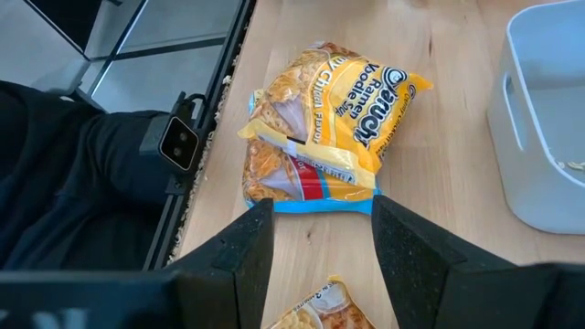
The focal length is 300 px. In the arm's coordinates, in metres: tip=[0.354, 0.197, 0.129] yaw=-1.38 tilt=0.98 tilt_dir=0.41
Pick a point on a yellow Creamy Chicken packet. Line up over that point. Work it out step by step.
Yellow Creamy Chicken packet: at (330, 110)
Going straight down, the gripper lands at: (363, 288)
Gap right in the picture ≈ -0.001 m
Gap up in the picture ≈ 0.111 m
Picture right, in the arm's axes = (cos(yaw), sin(yaw)) = (cos(-1.38), sin(-1.38)) = (0.190, -0.982)
Picture up, in the arm's axes = (-sin(yaw), cos(yaw)) = (0.982, 0.190)
Move = gap right * picture right + gap up * picture up = -0.001 * (0.190, -0.982) + 0.111 * (0.982, 0.190) = (0.109, 0.022) m
New position = tip + move = (0.354, 0.197) + (0.109, 0.022) = (0.463, 0.219) m
Distance to move = sqrt(0.109^2 + 0.022^2) = 0.111 m
Lined up to begin with (within 0.02 m)? 0.111 >= 0.02, so no
